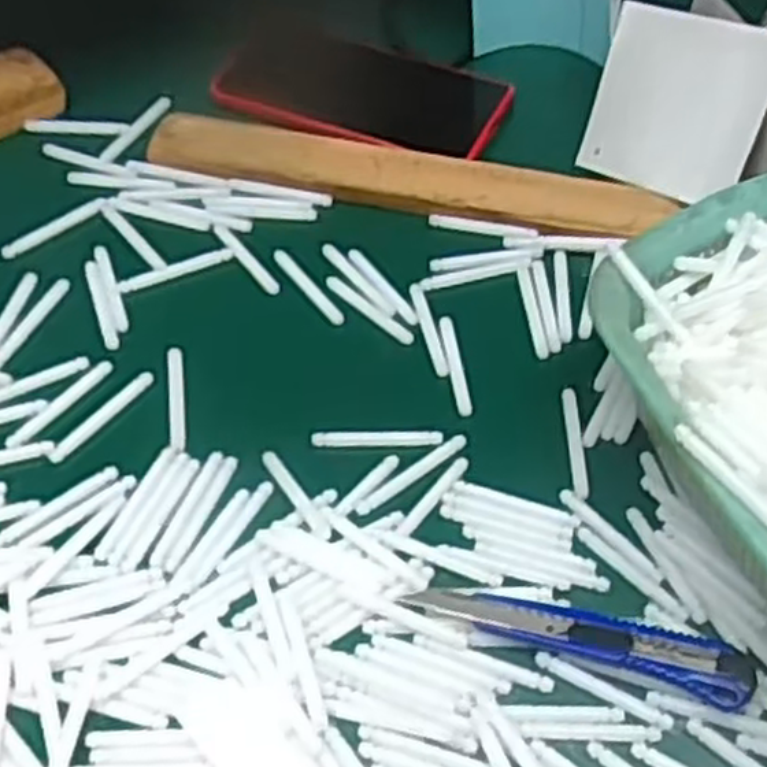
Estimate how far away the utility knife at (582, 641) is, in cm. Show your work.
Opposite edges: (427, 589), (754, 693)
True span across the line of sight ≈ 13.6 cm
Apparent span = √((754 - 427)² + (693 - 589)²) = 343 px
Focal length ≈ 1030 px
Distance = focal length · true span / apparent span = 1030 · 13.6 / 343 = 40.8 cm
